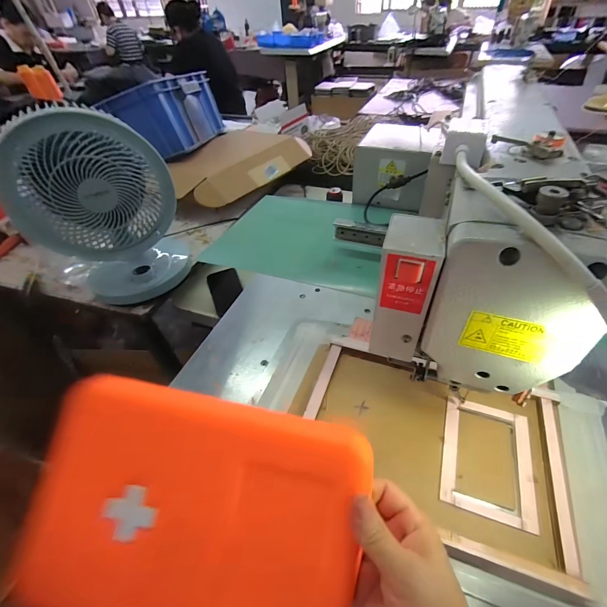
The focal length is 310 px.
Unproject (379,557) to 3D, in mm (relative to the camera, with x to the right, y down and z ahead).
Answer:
(49, 163, 190)

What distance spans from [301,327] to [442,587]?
13.67 inches

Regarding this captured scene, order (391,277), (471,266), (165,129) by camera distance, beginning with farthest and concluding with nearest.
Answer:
(165,129), (391,277), (471,266)

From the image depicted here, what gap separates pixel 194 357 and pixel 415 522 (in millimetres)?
352

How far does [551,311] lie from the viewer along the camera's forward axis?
7.67 inches

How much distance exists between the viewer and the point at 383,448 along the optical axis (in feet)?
1.135

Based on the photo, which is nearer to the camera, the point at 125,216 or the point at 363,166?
the point at 125,216

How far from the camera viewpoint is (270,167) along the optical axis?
895 millimetres

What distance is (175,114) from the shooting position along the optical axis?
0.878m

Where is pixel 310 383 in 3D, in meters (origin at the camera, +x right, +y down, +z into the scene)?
(0.012, 0.109, 0.416)

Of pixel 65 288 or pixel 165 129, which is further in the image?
pixel 165 129

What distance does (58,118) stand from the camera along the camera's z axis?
1.467 ft

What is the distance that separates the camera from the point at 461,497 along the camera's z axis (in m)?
0.302

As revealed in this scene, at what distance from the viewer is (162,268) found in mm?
631

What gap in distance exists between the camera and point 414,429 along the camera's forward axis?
36.0cm

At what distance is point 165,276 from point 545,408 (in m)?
0.647

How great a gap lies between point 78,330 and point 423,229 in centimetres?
113.2

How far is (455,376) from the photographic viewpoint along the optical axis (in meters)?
0.275

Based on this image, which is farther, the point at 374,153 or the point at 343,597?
the point at 374,153

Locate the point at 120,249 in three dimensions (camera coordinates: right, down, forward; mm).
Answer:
(-340, -99, 620)

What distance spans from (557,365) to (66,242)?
0.697 metres

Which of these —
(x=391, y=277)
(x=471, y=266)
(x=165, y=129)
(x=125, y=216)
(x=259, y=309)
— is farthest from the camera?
(x=165, y=129)

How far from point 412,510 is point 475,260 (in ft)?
0.613
